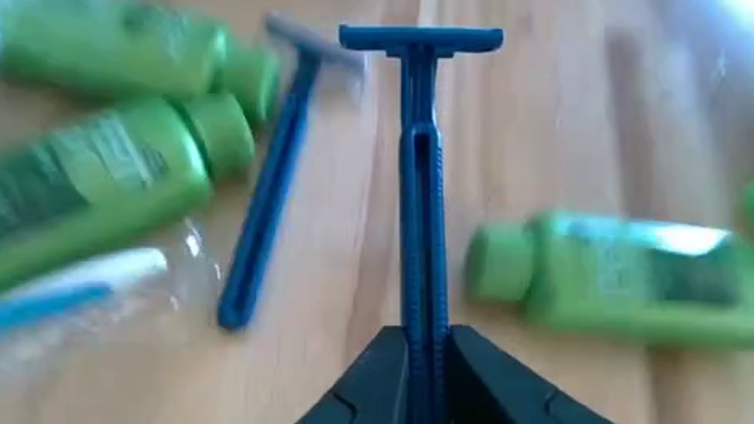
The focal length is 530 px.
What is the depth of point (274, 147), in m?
0.179
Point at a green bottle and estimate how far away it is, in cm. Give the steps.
Location: (20, 212)
Endpoints: (44, 137), (88, 254)
Span in pixels = √((88 − 44)² + (254 − 137)²) = 125 px
Actual span ≈ 3.4 cm
Depth = focal length × actual span / span in pixels = 530 × 3.4 / 125 = 14.4 cm
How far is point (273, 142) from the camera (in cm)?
18.0
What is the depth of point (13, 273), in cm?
13.4
